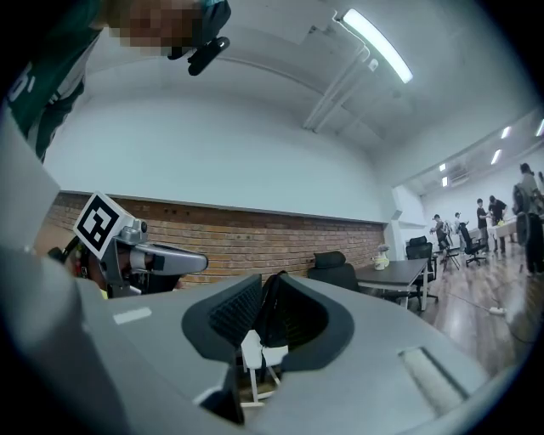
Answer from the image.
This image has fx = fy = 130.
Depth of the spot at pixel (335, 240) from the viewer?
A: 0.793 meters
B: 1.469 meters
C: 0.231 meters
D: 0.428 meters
B
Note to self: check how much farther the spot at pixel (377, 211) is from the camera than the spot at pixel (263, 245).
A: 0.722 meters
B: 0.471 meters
A
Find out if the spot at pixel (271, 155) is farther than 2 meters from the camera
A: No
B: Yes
A
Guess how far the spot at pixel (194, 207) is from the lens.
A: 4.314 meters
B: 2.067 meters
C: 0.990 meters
C
